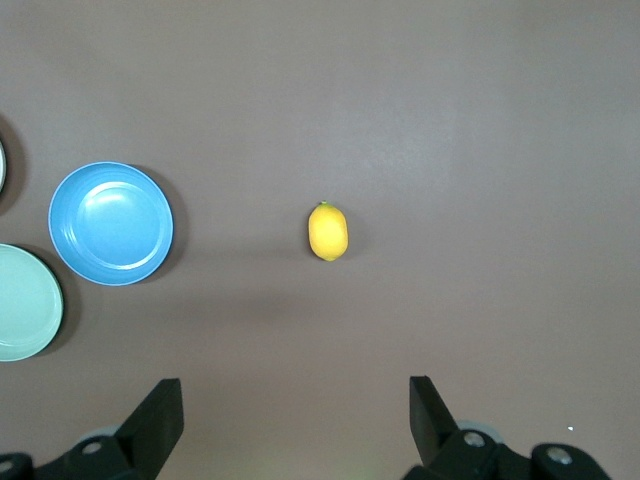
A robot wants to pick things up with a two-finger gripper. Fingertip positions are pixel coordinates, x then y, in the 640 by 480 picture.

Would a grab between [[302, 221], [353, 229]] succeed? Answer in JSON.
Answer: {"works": true}

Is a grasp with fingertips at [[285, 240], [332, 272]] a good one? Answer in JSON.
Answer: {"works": false, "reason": "misses"}

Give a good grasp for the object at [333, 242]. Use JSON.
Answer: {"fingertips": [[302, 233], [352, 230]]}

